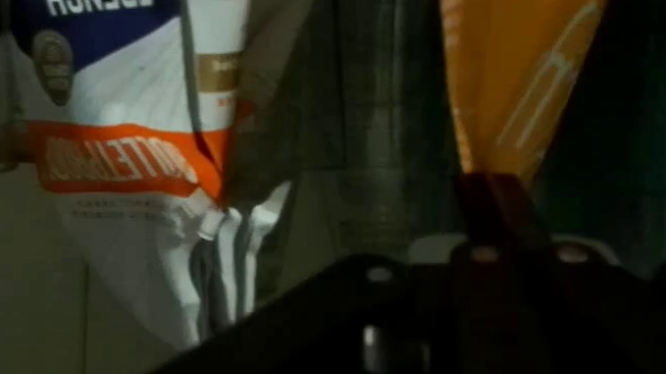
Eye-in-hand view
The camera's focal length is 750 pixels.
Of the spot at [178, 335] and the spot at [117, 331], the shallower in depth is the spot at [178, 335].
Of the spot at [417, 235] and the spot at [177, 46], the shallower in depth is the spot at [177, 46].
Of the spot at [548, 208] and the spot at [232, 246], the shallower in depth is the spot at [232, 246].
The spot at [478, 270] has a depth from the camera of 12.2 centimetres.
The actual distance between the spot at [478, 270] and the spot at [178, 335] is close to 11.5 centimetres.
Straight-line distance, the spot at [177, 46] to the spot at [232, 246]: 5.4 centimetres.
